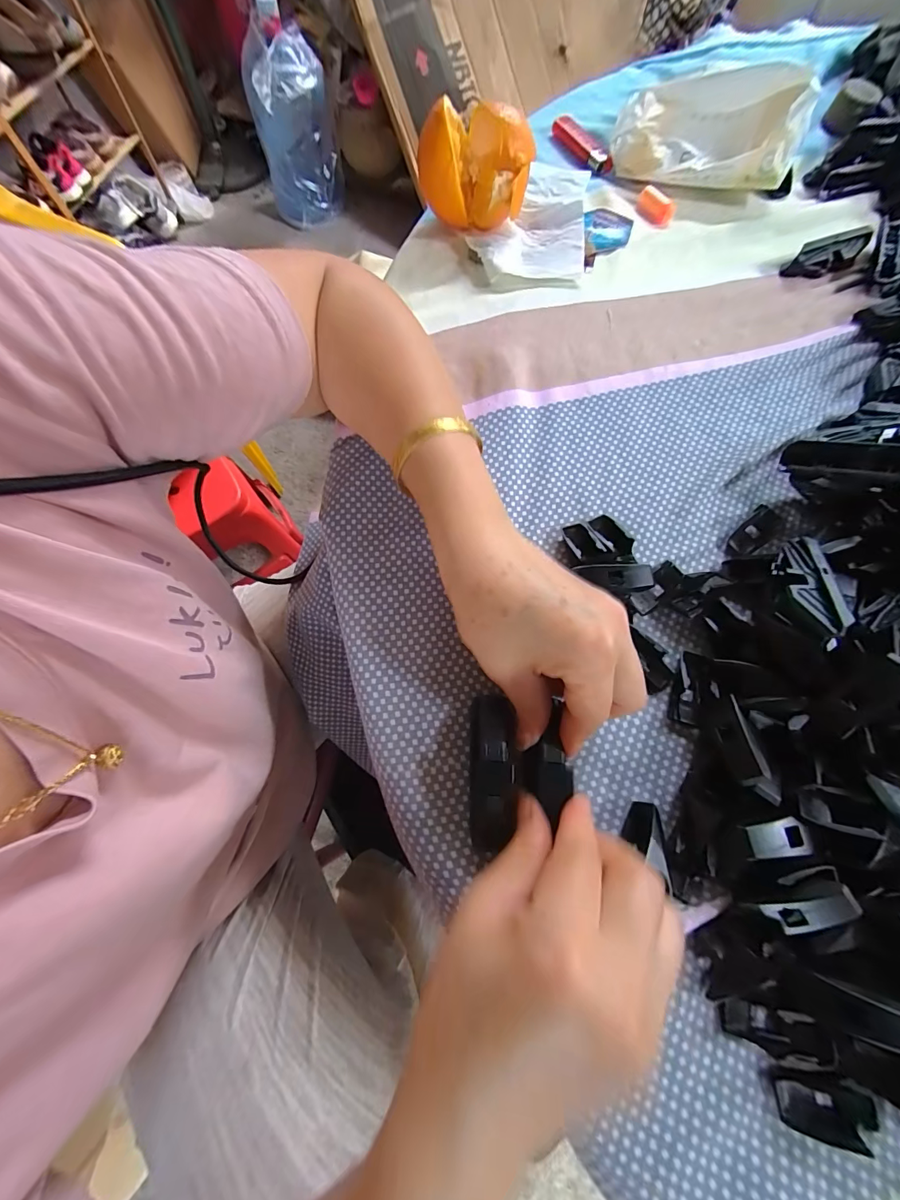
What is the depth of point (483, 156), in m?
0.29
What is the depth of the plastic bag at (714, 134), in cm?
34.6
